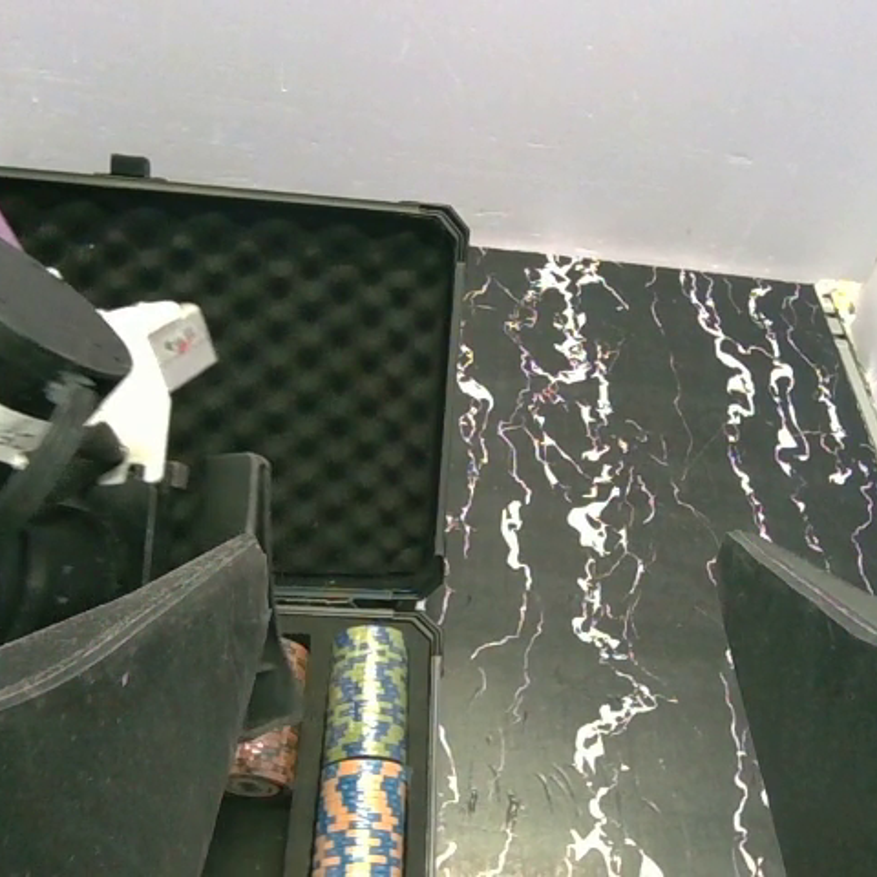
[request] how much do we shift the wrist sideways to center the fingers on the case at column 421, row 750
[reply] 38 mm to the left.
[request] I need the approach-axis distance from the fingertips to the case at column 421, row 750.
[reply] 54 mm.
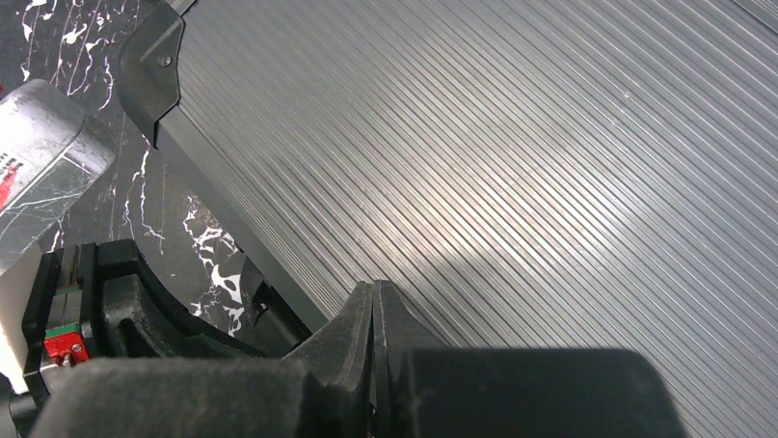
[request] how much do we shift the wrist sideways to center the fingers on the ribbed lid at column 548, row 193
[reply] 62 mm to the right.
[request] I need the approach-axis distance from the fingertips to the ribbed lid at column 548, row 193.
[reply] 23 mm.
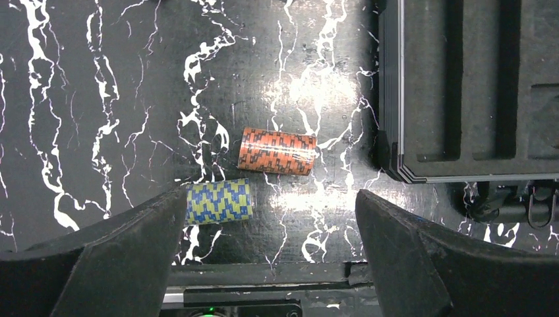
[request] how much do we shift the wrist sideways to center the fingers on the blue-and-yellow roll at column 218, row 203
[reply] 48 mm to the left.
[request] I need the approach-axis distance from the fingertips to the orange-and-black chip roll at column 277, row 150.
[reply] 89 mm.
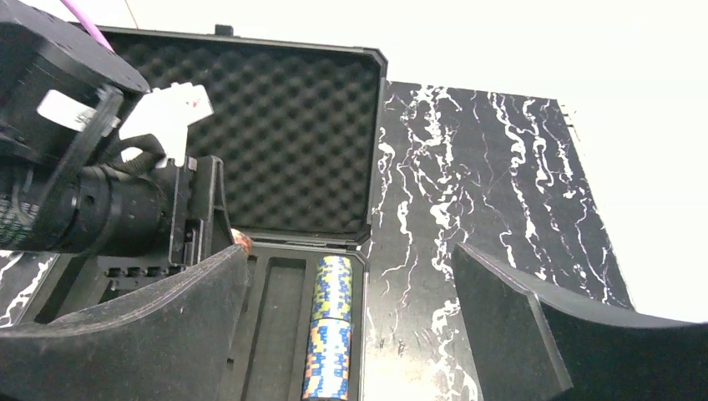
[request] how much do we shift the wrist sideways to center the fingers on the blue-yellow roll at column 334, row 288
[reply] 17 mm to the left.
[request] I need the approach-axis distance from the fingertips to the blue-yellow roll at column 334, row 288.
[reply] 87 mm.
